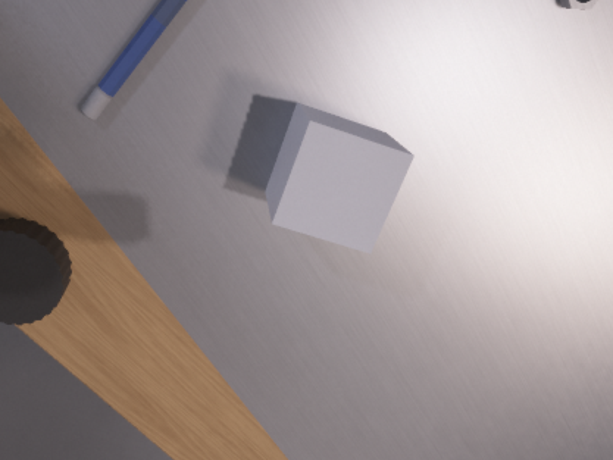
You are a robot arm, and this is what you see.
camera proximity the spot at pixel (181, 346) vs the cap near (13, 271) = The cap near (13, 271).
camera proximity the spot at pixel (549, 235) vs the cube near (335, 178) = The cube near (335, 178).
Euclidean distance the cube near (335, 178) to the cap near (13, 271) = 0.137 m.
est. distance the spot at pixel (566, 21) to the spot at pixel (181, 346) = 0.209 m.
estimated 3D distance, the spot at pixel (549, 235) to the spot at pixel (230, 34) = 0.163 m.
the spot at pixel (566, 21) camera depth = 0.240 m.
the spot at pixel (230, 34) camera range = 0.224 m.
